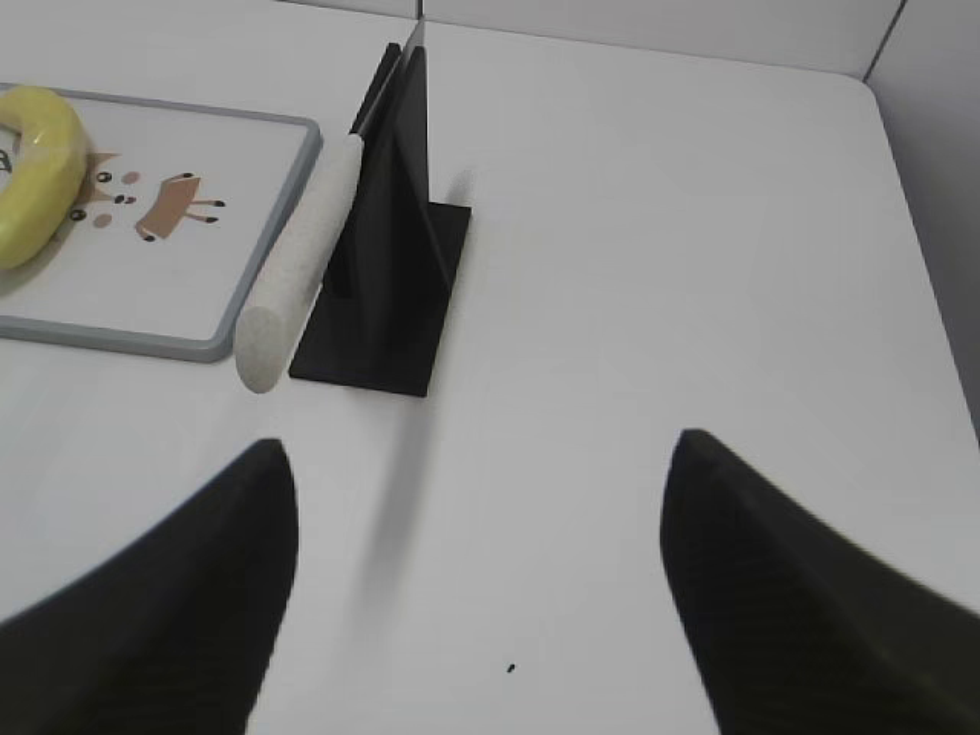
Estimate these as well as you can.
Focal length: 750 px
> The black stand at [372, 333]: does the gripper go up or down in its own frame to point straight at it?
down
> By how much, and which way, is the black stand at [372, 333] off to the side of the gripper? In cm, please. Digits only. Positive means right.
-5.6
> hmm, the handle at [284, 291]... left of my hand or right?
left
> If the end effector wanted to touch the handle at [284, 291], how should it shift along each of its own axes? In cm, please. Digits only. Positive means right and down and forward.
(-6.8, 2.0, 14.8)
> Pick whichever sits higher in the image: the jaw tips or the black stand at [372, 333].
The black stand at [372, 333]
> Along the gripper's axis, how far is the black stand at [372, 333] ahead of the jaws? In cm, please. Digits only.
27.0
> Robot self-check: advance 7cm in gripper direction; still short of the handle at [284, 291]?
Yes
